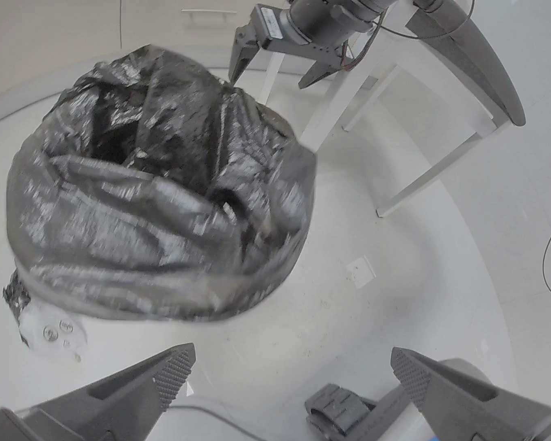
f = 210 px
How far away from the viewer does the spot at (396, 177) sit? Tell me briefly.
Estimated at 74.3 cm.
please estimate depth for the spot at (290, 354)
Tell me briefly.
Depth: 33.8 cm.
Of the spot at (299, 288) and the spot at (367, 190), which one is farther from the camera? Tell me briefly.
The spot at (367, 190) is further away.
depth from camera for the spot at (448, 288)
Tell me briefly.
57.3 cm.
